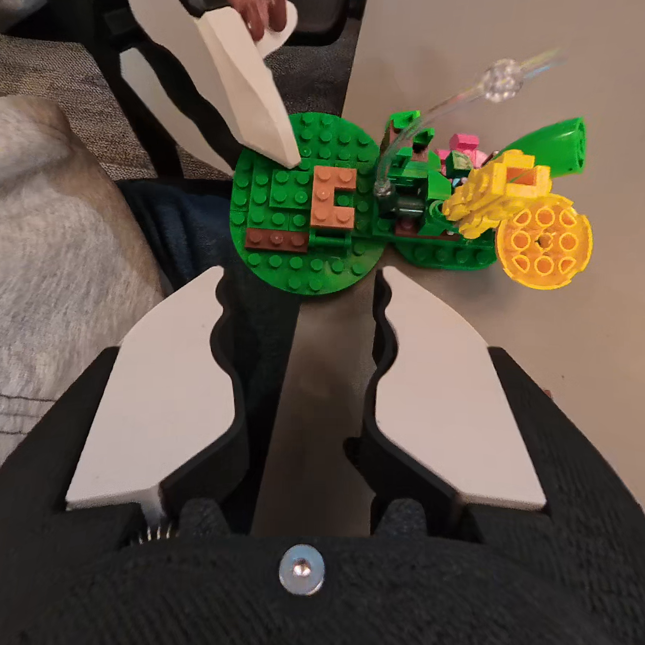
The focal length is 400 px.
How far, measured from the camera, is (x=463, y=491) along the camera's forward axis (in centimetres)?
6.6

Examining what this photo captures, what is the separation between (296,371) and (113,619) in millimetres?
109

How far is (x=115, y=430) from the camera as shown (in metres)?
0.072

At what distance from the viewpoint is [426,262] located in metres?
0.154

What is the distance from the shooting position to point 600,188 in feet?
0.549

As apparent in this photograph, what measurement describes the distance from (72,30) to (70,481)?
20.4cm

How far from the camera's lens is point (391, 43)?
180 millimetres

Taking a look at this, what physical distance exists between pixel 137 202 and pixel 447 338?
0.299 metres

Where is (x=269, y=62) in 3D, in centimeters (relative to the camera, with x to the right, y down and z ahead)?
(-14.1, -68.4, 97.8)

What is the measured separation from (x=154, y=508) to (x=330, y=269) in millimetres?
105

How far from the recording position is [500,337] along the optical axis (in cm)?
15.7

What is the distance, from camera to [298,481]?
147 mm

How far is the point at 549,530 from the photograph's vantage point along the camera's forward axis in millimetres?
61

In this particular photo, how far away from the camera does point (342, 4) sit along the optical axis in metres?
0.219

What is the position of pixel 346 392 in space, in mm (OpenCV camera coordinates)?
(9, 26, 153)

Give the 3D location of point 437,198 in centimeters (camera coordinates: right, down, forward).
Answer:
(3.8, -4.2, 13.1)
